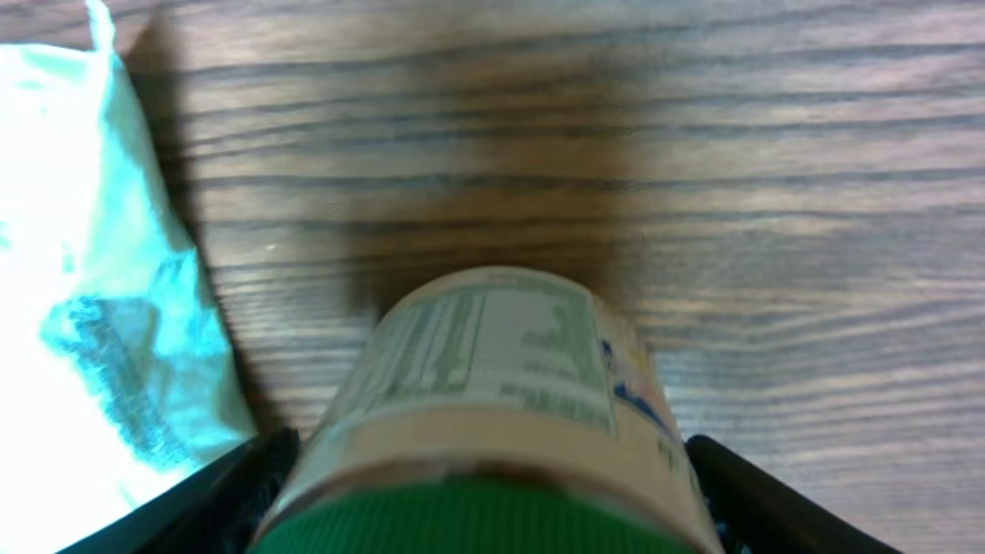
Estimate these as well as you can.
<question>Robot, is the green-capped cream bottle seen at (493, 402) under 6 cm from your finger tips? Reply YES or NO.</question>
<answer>YES.</answer>
